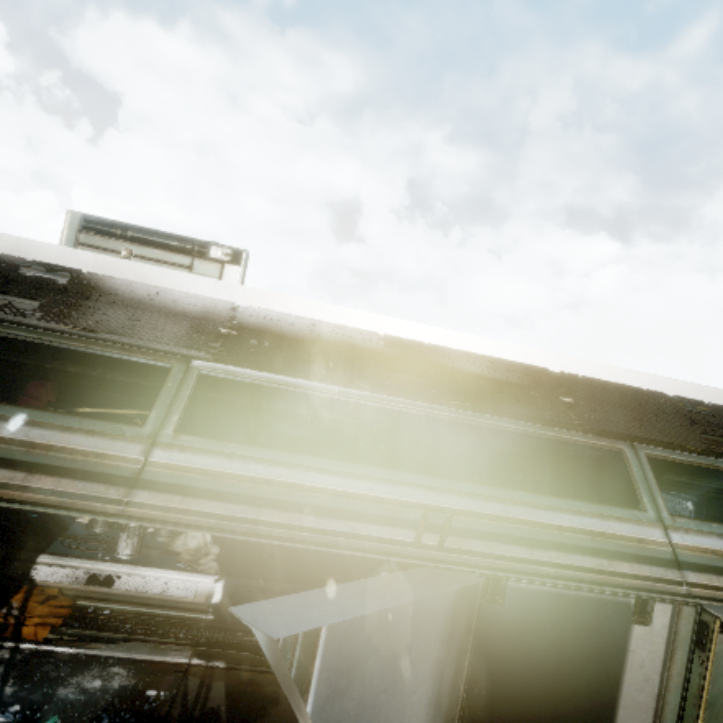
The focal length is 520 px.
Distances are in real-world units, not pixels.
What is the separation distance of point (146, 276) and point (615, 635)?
540cm

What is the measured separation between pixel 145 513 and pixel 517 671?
238cm

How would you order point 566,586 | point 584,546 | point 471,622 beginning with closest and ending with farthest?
point 471,622, point 566,586, point 584,546

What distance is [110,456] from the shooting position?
3244mm

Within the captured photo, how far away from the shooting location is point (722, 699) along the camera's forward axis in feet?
9.86

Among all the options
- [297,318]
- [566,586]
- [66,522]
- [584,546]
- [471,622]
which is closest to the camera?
[471,622]

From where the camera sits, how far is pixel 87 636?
753 cm

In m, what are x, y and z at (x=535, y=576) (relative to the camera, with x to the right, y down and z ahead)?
(1.08, 1.33, 3.13)

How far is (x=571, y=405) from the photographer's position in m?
5.45

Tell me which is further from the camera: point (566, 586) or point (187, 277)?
point (187, 277)

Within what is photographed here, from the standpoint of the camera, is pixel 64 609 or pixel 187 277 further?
pixel 64 609

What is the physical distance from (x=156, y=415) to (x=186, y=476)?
0.52m

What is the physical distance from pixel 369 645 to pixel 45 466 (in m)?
2.12

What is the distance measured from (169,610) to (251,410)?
16.2 feet

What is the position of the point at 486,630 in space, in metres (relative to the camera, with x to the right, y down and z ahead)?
(0.75, 1.61, 3.03)

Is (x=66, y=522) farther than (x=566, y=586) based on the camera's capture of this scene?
Yes

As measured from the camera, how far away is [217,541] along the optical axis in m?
10.3

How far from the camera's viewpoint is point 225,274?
849 cm

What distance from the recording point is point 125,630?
779cm

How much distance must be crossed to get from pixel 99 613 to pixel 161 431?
20.7 feet

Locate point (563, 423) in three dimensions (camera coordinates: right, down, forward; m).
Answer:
(2.07, 0.65, 5.21)

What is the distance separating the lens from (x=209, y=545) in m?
10.1

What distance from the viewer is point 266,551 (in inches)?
396
